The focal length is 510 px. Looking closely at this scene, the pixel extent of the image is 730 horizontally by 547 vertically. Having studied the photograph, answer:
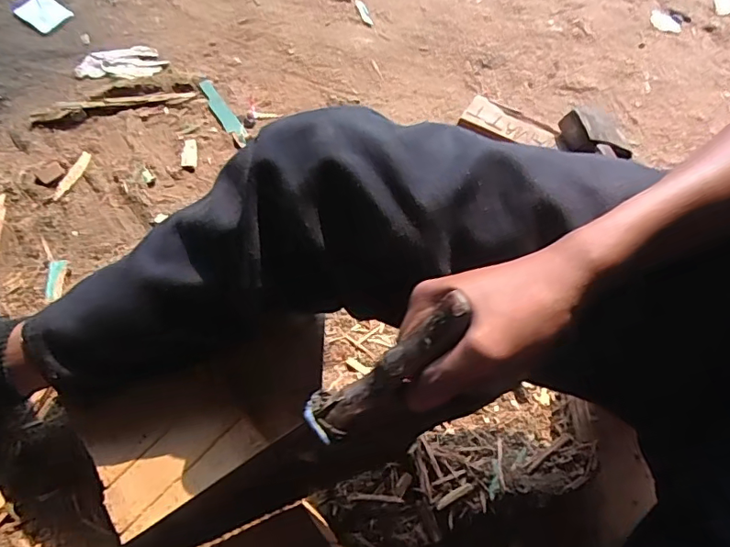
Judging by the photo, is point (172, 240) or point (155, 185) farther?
point (155, 185)

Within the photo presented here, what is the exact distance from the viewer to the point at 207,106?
74.2 cm

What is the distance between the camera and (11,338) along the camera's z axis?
1.478ft

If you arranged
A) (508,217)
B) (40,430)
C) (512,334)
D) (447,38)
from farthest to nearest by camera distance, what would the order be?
(447,38) > (40,430) > (508,217) > (512,334)

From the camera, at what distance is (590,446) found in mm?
506

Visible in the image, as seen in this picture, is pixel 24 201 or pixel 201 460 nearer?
pixel 201 460

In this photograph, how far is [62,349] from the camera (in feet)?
1.350

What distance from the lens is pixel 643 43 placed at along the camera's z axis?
856 millimetres

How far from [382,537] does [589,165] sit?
0.367 m

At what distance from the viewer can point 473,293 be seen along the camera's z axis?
272 mm

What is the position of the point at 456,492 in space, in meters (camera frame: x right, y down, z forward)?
(0.088, 0.209, 0.491)

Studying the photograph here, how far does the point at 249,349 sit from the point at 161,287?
86 millimetres

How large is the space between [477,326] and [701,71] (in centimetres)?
83.4

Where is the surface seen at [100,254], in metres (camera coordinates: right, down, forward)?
(-0.323, -0.023, 0.623)

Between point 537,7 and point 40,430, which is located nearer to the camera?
point 40,430

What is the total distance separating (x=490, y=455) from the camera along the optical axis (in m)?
0.519

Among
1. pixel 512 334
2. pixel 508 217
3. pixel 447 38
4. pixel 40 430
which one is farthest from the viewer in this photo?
pixel 447 38

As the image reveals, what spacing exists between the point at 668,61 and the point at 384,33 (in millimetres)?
469

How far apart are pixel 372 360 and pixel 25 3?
792 millimetres

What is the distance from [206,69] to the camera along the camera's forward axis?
2.542 feet

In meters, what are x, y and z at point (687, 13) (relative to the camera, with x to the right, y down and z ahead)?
(0.568, -0.459, 0.905)

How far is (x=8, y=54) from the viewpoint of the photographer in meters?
0.762

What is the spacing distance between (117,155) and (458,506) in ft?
1.980
